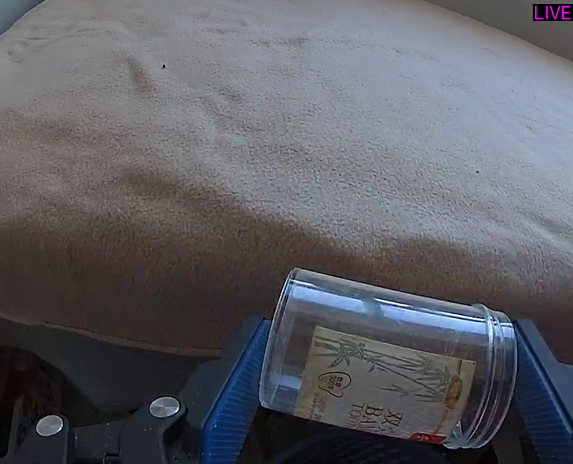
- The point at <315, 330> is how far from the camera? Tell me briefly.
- 100 mm, roughly.
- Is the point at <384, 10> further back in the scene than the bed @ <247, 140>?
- Yes.
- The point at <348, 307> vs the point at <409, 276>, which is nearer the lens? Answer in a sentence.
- The closer one is the point at <348, 307>.
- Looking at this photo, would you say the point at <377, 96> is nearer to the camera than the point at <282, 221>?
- No.
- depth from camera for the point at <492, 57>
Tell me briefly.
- Roughly 360 mm.
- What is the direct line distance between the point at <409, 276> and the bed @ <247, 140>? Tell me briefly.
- Close to 104 mm.
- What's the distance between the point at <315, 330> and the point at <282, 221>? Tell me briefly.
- Somewhere around 85 mm.
